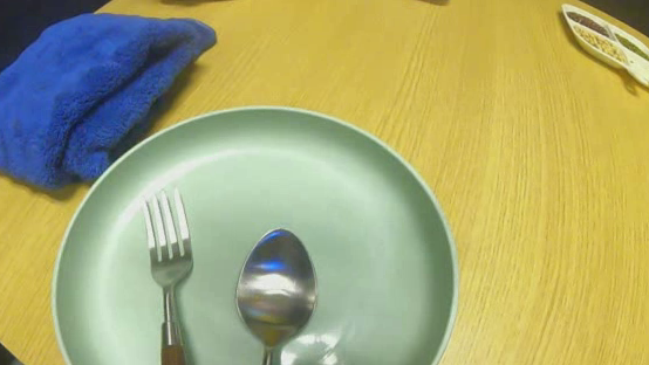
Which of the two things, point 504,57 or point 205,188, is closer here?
point 205,188

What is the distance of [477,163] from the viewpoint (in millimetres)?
246

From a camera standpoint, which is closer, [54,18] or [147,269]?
[147,269]

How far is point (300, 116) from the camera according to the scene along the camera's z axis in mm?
221

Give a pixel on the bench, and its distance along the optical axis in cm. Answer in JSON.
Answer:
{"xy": [533, 197], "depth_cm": 23.0}

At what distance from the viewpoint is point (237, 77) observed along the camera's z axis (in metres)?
0.30

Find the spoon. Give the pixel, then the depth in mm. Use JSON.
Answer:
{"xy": [273, 293], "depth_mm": 168}

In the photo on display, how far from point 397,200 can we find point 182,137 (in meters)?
0.13

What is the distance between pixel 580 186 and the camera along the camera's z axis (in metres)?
0.24

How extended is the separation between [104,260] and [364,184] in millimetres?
154

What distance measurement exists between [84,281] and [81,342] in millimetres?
40

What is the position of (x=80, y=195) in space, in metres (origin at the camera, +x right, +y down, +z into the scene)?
(-0.161, 0.004, 0.220)

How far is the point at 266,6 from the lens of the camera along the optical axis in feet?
1.27

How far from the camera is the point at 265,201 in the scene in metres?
0.21

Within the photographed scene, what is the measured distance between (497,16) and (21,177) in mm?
514

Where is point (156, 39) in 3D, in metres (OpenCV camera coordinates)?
(-0.111, -0.122, 0.237)

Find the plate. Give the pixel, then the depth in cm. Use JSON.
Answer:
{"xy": [375, 197], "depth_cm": 21.0}

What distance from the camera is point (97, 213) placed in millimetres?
189

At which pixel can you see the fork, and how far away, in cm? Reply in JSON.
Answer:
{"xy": [169, 279], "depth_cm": 17.6}

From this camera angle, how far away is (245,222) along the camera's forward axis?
20.3 centimetres

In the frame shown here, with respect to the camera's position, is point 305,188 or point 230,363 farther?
point 305,188
